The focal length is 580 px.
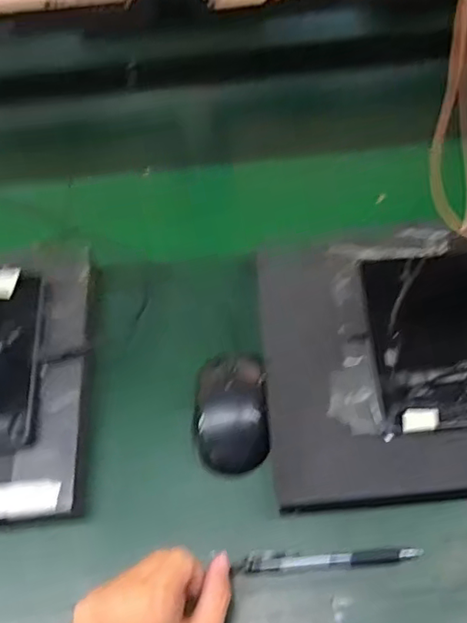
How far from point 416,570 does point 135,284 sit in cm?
36.2

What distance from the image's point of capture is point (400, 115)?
31.67 inches

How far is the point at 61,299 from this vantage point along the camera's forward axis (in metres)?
0.540

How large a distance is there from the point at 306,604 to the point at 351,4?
2.333 feet

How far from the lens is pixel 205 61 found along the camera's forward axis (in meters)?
0.823

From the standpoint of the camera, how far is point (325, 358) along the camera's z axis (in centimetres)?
48.5

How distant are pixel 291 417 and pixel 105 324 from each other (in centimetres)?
20.5

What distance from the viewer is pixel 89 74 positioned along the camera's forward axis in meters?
0.811

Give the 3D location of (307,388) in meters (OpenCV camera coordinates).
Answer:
(0.061, 0.068, 0.472)

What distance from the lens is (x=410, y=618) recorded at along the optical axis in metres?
0.377

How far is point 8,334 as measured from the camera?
1.705ft

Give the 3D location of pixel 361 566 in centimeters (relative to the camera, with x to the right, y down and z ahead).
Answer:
(9.5, 19.1, 39.6)

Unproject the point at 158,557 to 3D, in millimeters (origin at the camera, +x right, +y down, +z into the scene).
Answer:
(-52, 172, 381)

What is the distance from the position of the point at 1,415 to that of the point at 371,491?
0.992 ft

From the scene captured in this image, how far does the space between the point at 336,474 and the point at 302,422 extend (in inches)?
1.98

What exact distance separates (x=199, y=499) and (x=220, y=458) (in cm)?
3.9

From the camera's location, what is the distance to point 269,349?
49.7cm

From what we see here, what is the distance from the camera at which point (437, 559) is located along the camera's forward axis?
1.288ft
